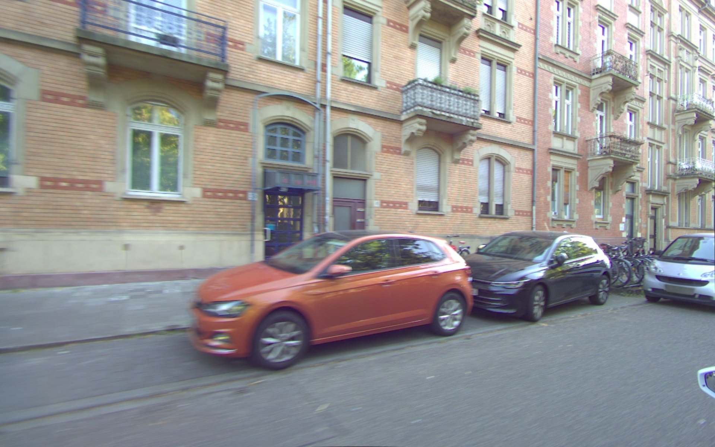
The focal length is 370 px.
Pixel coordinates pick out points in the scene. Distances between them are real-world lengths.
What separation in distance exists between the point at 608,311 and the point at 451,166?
7068 millimetres

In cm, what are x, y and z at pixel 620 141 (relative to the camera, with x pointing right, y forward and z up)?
(1214, 1712, 379)

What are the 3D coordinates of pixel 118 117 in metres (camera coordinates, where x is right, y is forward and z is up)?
(-5.21, 7.88, 2.23)

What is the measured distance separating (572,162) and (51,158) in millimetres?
18527

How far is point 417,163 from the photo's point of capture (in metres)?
12.4

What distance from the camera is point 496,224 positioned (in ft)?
46.6

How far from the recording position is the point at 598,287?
8.01 m

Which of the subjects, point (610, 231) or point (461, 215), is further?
point (610, 231)

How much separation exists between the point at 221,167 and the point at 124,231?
2.47 meters

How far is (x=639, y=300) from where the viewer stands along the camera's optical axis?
8.10 meters

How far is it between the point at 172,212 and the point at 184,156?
4.23 ft

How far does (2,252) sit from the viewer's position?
6874 millimetres

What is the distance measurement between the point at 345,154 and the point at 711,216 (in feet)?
96.2

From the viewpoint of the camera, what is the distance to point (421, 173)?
12.4 meters

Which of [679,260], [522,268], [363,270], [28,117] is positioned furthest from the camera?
[679,260]

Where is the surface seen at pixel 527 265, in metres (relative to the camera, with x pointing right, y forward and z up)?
(2.92, 6.41, -0.66)

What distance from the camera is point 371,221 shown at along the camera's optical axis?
11195 mm

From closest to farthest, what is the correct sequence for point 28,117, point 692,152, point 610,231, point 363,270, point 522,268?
point 363,270 < point 522,268 < point 28,117 < point 610,231 < point 692,152

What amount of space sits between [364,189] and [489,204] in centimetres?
560

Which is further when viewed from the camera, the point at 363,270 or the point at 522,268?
the point at 522,268

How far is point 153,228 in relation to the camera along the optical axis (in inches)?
323

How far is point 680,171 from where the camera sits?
21.4 meters

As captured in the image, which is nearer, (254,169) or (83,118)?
(83,118)
